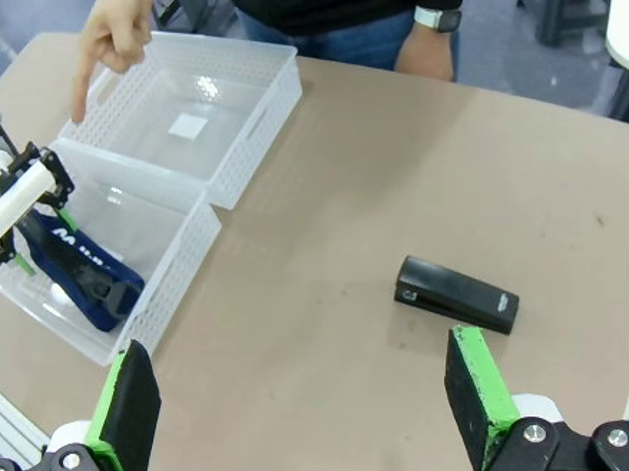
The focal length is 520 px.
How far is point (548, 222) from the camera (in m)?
0.518
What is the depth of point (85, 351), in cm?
46.5
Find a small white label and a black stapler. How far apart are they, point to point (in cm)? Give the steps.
Small white label: pixel (186, 126), depth ≈ 68.1 cm
Black stapler: pixel (429, 285), depth ≈ 45.7 cm
Gap across the image ≈ 34.9 cm
Depth gap = 68.1 - 45.7 = 22.4 cm
Distance = sqrt(gap across the image^2 + depth gap^2) = sqrt(34.9^2 + 22.4^2) = 41.5 cm
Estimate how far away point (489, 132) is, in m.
0.585
